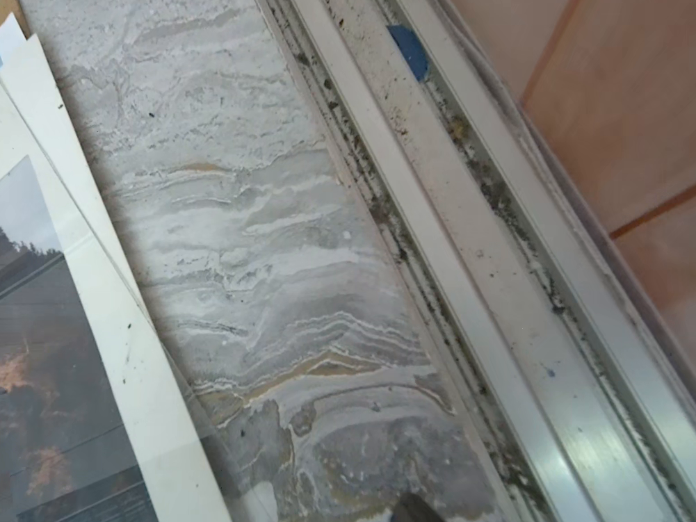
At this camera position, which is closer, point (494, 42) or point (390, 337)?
point (390, 337)

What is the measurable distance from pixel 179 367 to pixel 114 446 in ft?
0.127

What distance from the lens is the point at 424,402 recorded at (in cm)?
15.0

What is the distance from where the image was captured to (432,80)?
0.693 feet

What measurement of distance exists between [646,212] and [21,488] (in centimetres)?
23.3

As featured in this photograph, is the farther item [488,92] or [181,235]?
[488,92]

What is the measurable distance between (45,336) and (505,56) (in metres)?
0.206

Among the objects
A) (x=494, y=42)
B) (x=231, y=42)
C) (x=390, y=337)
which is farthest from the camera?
(x=494, y=42)

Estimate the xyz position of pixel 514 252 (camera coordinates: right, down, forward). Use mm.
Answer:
(55, -3, 199)

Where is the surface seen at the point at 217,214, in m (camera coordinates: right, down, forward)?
(-0.047, -0.016, 0.165)

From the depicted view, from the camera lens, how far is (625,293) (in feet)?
0.646

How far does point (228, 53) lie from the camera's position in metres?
0.174

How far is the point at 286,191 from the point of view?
0.164 m

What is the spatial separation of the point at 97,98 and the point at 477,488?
0.619ft

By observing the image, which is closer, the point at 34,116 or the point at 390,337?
the point at 390,337

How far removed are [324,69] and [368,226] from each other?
7.5 centimetres

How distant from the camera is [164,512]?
0.151 meters

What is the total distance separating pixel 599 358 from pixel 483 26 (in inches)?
4.70

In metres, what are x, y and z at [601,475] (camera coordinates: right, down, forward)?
(0.074, 0.064, 0.184)

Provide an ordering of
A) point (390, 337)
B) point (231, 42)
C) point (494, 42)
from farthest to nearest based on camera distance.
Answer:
point (494, 42) > point (231, 42) > point (390, 337)

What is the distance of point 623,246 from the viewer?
195 mm

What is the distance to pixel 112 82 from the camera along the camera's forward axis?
0.586 ft

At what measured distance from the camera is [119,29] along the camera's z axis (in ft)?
0.597
